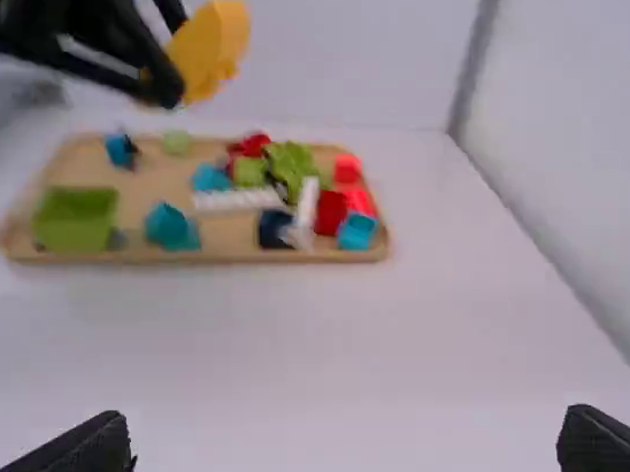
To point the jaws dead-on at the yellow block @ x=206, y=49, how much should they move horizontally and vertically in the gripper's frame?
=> left 2.5in / up 2.9in
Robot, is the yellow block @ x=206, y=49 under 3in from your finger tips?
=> nope
